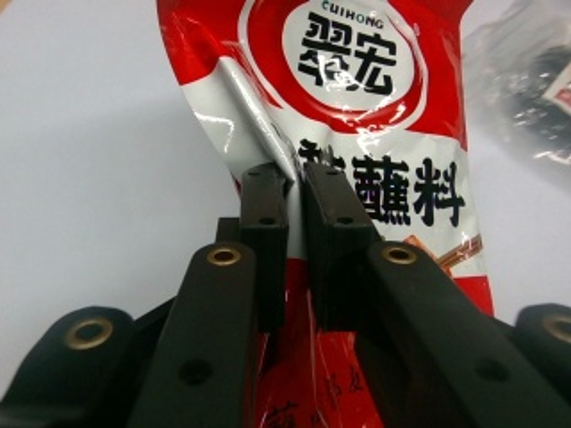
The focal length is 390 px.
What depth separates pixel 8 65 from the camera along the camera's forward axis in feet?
0.902

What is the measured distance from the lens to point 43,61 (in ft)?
0.920

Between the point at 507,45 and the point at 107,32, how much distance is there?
32.8cm

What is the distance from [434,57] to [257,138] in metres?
0.096

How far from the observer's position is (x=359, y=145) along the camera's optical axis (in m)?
0.142

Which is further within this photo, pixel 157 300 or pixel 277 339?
pixel 157 300

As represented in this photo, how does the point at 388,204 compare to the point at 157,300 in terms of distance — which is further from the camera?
the point at 157,300

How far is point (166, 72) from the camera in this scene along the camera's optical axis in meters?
0.288

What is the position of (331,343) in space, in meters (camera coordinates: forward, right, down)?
(0.108, 0.012, 0.036)

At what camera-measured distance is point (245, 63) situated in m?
0.127

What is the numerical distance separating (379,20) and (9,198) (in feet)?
0.722

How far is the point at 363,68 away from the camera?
150 millimetres

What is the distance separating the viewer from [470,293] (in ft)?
0.504

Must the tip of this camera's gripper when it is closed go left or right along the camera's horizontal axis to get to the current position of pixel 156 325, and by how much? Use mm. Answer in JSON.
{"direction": "left", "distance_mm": 24}

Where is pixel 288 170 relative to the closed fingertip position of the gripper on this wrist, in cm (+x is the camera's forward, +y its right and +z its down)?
(0.5, 0.2, -0.8)

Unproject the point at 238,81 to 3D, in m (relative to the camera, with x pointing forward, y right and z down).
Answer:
(0.117, -0.014, -0.040)

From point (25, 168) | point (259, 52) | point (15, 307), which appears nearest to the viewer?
point (259, 52)

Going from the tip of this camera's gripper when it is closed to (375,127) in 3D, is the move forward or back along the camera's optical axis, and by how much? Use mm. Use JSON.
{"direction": "forward", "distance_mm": 39}

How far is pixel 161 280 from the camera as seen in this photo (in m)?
0.201

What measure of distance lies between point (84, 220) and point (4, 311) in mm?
60

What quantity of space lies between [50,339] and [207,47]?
0.096 m

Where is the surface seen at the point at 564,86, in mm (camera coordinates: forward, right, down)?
(287, 200, -92)

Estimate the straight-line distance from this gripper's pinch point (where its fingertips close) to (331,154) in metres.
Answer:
0.037

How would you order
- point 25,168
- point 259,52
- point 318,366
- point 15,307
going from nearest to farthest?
1. point 318,366
2. point 259,52
3. point 15,307
4. point 25,168

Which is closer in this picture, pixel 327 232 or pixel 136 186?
pixel 327 232

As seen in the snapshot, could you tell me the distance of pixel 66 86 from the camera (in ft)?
0.883
